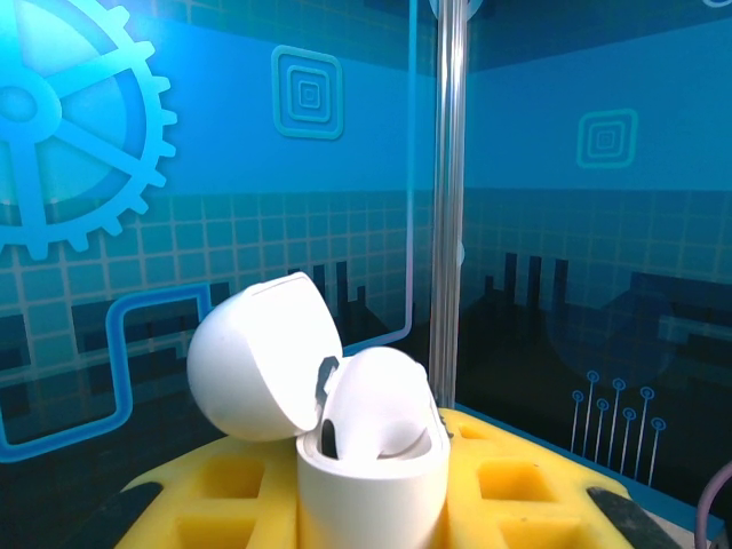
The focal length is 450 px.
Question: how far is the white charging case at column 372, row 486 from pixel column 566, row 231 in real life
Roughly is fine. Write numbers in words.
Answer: Sixty-nine centimetres

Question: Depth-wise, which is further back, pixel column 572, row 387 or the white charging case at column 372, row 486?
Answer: Pixel column 572, row 387

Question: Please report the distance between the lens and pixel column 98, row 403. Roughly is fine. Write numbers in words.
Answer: Forty-nine centimetres

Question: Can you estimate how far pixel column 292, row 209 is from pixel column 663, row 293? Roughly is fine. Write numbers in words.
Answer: Fifty-one centimetres

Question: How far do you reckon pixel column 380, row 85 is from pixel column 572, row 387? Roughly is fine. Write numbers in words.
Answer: Fifty-six centimetres

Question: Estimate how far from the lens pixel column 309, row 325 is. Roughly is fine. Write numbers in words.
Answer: Eight centimetres

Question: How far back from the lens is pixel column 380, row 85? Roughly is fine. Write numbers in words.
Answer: Sixty-nine centimetres

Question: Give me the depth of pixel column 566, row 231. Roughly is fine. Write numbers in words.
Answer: Sixty-six centimetres

